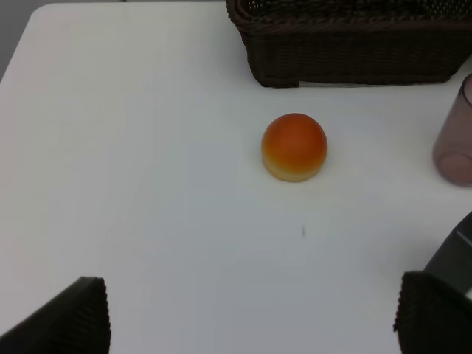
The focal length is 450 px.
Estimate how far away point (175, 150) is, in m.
0.474
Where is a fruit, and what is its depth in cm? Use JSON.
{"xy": [294, 146], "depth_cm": 42.3}
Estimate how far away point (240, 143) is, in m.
0.481
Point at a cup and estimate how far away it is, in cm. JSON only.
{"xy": [453, 141], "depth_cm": 41.2}
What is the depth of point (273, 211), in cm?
43.3
